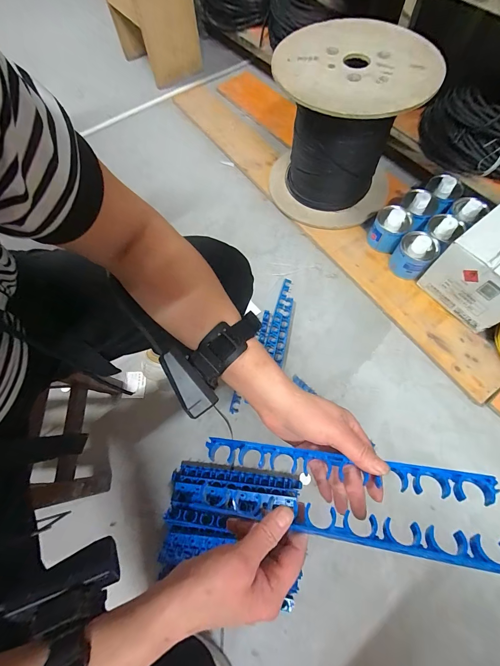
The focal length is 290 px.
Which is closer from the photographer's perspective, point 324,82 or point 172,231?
point 172,231

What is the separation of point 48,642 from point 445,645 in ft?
2.274

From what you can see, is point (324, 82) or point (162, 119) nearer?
point (324, 82)

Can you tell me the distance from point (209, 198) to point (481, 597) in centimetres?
120.7

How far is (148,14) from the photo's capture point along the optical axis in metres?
1.067

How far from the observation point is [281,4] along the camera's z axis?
108.5 cm

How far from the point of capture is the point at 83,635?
0.202 metres

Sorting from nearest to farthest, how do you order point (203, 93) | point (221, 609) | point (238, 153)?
1. point (221, 609)
2. point (238, 153)
3. point (203, 93)

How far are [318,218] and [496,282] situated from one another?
1.642 feet

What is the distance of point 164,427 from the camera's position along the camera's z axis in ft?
2.355

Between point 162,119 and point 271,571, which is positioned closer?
point 271,571

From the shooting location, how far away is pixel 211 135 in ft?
3.638

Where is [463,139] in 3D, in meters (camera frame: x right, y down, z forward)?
(0.588, -0.533, 0.807)

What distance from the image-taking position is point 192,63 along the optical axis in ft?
4.071

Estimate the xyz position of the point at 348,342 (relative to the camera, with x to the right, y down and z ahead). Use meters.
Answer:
(0.264, 0.025, 0.787)

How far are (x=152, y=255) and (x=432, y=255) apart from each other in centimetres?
73.7

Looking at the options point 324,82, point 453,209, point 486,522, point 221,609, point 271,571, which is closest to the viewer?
point 221,609

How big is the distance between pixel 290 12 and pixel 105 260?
1378mm

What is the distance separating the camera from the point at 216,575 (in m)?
0.207

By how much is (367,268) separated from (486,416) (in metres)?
0.473

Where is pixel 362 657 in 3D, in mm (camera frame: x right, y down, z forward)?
(211, 608, 550)

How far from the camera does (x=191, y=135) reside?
1.107 m

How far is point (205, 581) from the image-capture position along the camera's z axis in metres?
0.206
